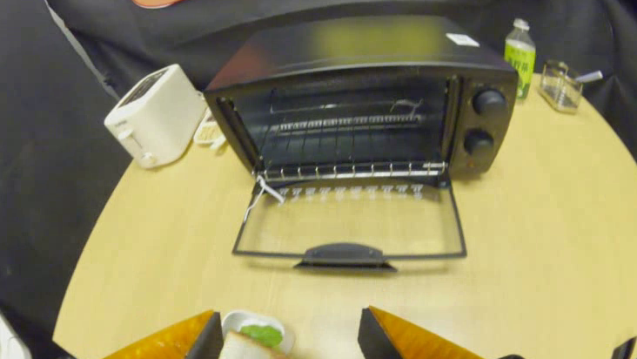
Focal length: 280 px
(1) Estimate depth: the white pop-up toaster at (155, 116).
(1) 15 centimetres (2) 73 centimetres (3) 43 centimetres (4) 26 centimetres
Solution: (3) 43 centimetres
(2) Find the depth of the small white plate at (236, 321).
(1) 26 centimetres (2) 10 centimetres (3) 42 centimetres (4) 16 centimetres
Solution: (1) 26 centimetres
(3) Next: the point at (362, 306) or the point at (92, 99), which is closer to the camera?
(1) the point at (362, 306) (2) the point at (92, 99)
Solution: (1) the point at (362, 306)
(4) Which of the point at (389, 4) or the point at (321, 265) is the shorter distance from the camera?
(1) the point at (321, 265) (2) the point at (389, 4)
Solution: (1) the point at (321, 265)
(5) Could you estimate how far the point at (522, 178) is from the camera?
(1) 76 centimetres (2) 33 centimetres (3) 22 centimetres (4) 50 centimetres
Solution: (2) 33 centimetres
